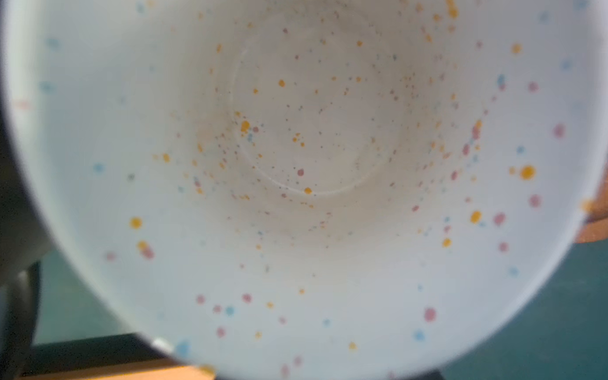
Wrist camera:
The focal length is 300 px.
depth at pixel [542, 312] (metres) ... 0.166
3D dist pixel [575, 339] to pixel [304, 109] (metres) ... 0.200
closer to camera (pixel [44, 285] vs pixel [304, 109]) ... pixel [304, 109]
